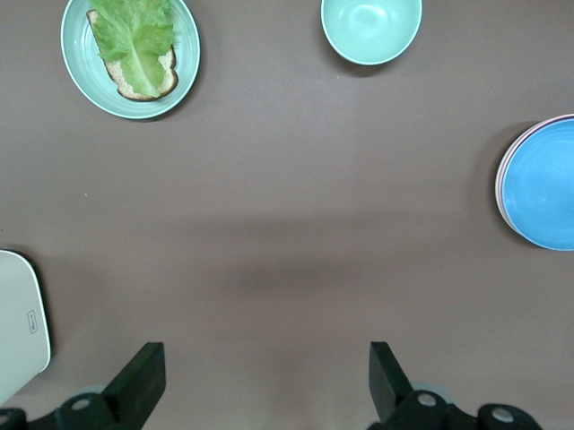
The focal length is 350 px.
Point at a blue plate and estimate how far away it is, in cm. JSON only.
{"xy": [536, 190], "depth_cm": 54.3}
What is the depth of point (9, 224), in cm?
57.4
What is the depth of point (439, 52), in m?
0.515
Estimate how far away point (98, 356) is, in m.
0.622
